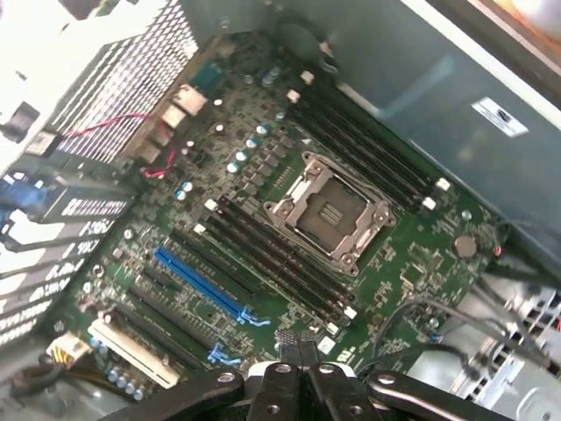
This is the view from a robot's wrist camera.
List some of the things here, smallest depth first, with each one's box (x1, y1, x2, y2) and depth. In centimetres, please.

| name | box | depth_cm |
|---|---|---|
| black cable | [10, 363, 67, 398] | 23.8 |
| black cable | [275, 15, 338, 74] | 27.9 |
| white PCI slot | [88, 319, 180, 389] | 28.8 |
| blue PCIe slot | [154, 247, 271, 327] | 28.8 |
| black RAM slot | [142, 267, 181, 291] | 29.2 |
| black RAM slot | [169, 229, 259, 296] | 29.2 |
| black RAM slot | [128, 285, 214, 353] | 29.3 |
| black RAM slot | [113, 304, 202, 371] | 29.3 |
| green motherboard | [50, 33, 496, 379] | 29.8 |
| red wire | [65, 113, 177, 178] | 29.8 |
| black cable | [357, 343, 479, 380] | 30.1 |
| black RAM slot | [205, 218, 332, 318] | 30.1 |
| black RAM slot | [289, 108, 416, 209] | 30.1 |
| black RAM slot | [302, 80, 432, 189] | 30.2 |
| black cable | [486, 342, 502, 379] | 30.4 |
| black RAM slot | [296, 103, 426, 199] | 30.4 |
| black cable | [472, 279, 549, 360] | 33.1 |

